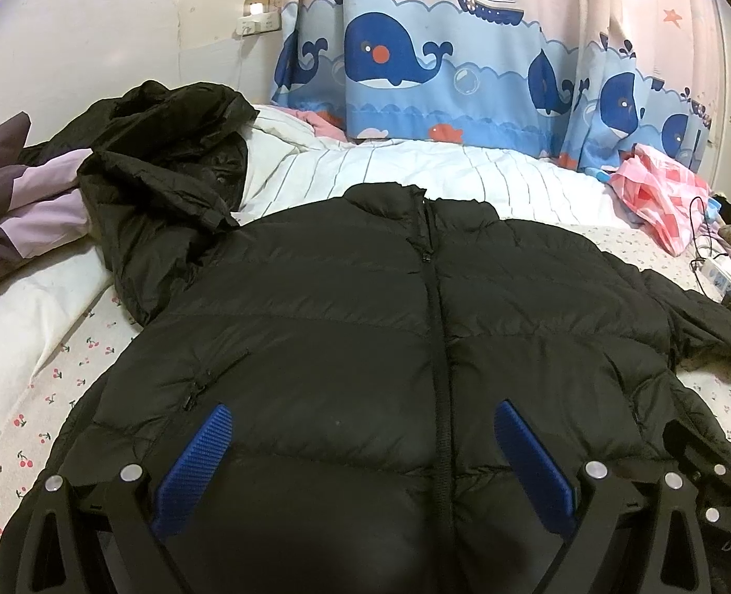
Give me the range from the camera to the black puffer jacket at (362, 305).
About 25.3 cm
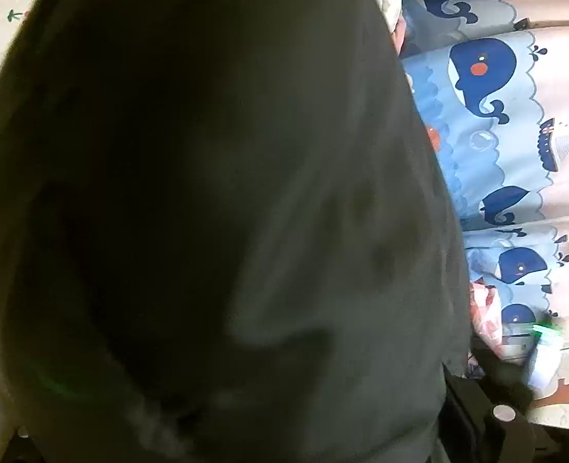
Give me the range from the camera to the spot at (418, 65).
About 78.1 cm
